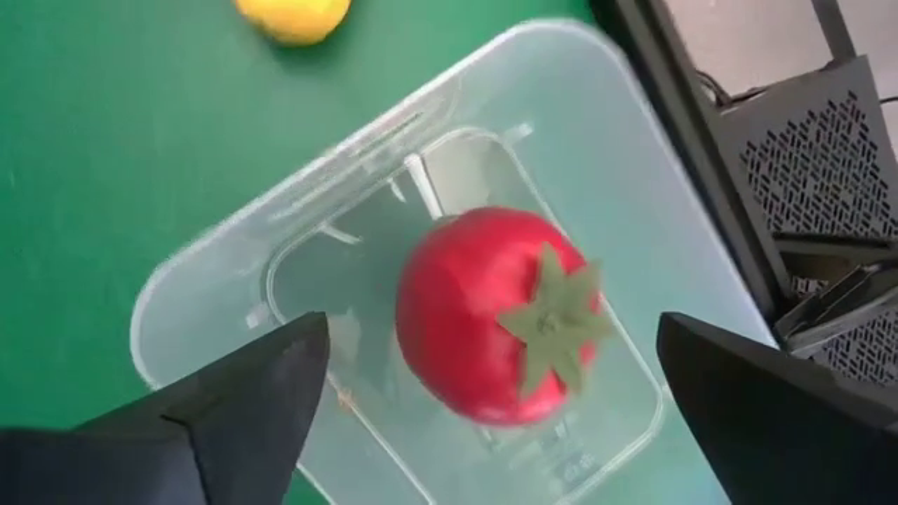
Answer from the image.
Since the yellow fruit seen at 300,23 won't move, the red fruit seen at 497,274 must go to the left in the image to meet it.
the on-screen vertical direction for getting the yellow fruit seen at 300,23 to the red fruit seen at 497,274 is down
